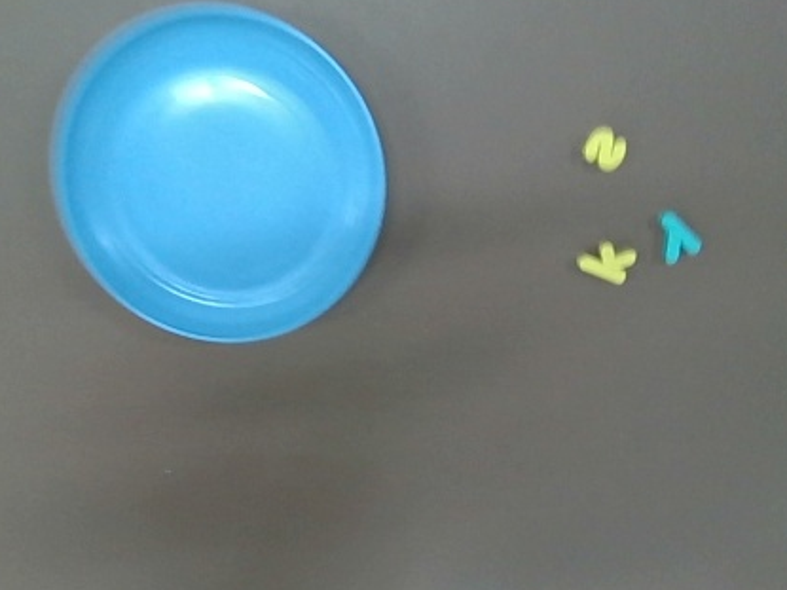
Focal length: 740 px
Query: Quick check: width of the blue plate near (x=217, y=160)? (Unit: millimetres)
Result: 197 millimetres
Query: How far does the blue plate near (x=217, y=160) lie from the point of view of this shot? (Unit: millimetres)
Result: 451 millimetres
